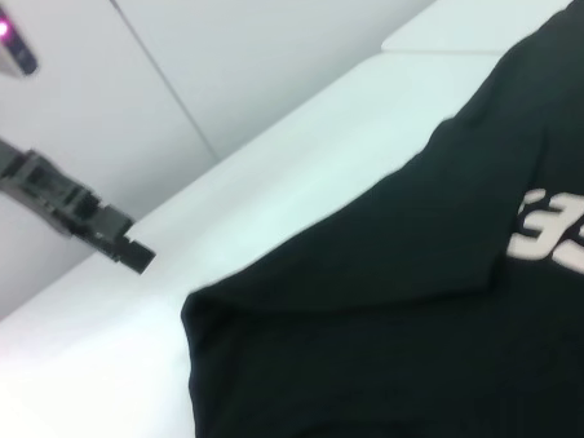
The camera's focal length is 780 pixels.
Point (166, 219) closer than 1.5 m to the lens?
Yes.
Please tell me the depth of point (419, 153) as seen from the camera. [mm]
Roughly 612 mm from the viewpoint.
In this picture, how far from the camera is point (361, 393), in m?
That's 0.417 m.
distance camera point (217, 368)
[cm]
The camera is 50.7 cm from point (217, 368).
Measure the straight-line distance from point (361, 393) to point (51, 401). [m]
Approximately 0.285 m.
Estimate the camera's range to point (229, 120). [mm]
Approximately 942 mm.
